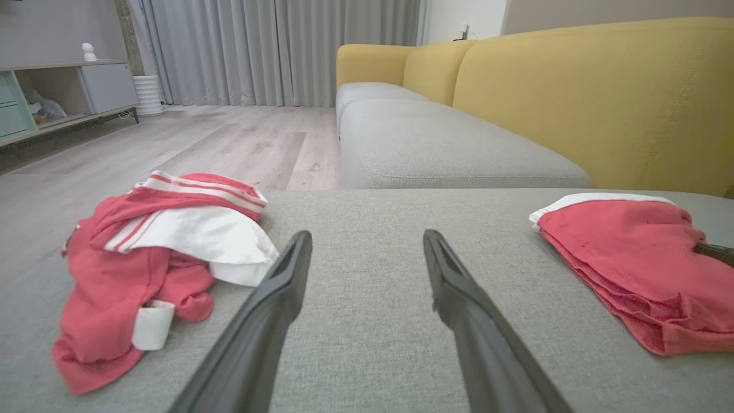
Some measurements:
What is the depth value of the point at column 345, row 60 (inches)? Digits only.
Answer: 100.1
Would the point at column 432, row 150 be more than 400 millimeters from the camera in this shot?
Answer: yes
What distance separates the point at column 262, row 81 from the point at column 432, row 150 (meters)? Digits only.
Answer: 3.297
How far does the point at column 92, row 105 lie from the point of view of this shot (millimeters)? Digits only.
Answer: 1852
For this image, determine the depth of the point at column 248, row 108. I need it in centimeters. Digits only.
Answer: 315.1
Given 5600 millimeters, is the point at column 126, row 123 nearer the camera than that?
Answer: yes
